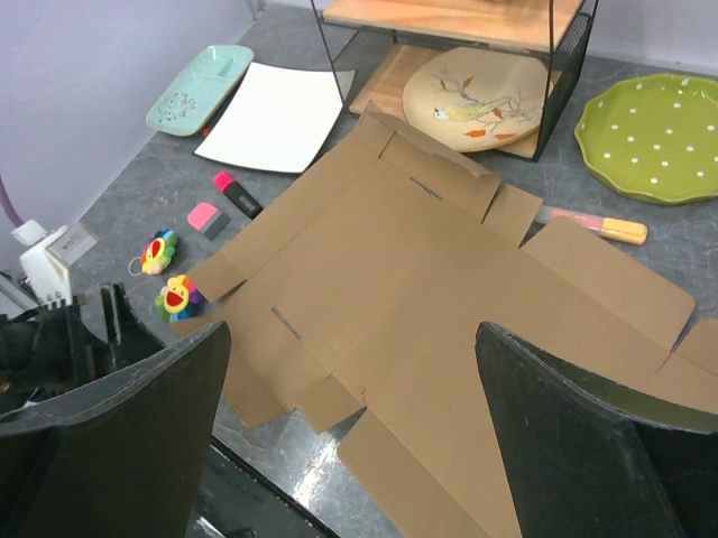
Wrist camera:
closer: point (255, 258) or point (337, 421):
point (337, 421)
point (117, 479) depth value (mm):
80
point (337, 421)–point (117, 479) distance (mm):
394
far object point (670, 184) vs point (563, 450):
point (670, 184)
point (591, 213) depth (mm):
513
